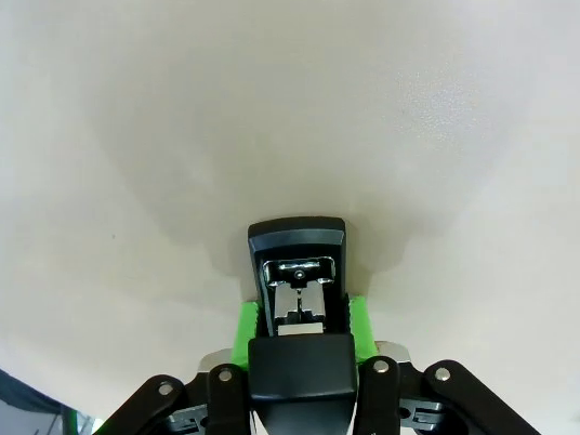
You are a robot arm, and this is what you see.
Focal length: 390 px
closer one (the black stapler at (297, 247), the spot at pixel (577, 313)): black stapler at (297, 247)
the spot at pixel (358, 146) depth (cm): 11.8
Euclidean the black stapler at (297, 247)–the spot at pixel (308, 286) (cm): 1.4
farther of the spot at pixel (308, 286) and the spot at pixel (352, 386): spot at pixel (308, 286)
